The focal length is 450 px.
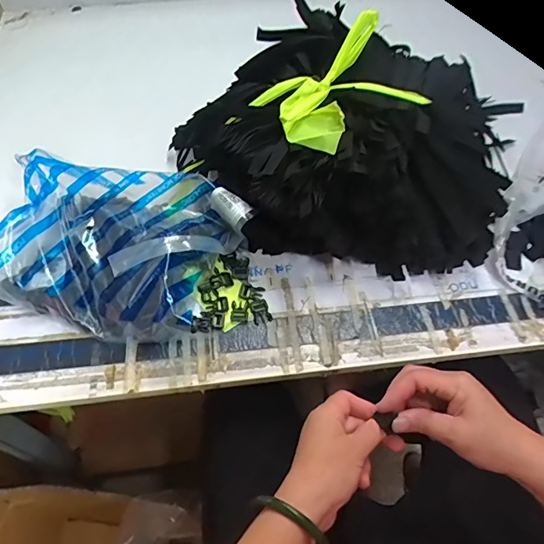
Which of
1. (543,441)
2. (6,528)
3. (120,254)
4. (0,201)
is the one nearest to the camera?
(543,441)

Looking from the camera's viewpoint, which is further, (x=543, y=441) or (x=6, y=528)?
(x=6, y=528)

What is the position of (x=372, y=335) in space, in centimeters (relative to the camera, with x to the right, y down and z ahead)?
(12.4, 7.9, 55.8)

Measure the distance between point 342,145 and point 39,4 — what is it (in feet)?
2.90

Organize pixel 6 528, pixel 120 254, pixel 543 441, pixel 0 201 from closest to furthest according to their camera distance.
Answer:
1. pixel 543 441
2. pixel 120 254
3. pixel 0 201
4. pixel 6 528

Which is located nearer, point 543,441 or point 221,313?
point 543,441

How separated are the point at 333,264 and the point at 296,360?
5.98 inches

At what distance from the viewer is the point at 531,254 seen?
635mm

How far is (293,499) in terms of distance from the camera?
342mm

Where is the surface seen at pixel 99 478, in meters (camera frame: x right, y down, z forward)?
(-0.414, 0.495, 1.067)

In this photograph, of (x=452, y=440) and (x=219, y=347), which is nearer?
(x=452, y=440)

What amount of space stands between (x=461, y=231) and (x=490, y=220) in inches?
3.94

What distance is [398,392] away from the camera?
404 millimetres

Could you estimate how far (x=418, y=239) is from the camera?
55.9cm

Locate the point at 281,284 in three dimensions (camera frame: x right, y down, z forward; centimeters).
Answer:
(1.2, 1.7, 59.7)

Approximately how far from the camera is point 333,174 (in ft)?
1.63

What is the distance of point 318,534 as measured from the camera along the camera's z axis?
334mm

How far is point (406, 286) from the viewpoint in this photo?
59.6cm

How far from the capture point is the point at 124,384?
1.704 feet

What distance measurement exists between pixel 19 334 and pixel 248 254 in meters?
0.31

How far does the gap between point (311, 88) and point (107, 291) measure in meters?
0.35

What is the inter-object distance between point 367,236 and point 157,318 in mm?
277

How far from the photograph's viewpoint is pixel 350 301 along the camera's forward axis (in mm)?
585
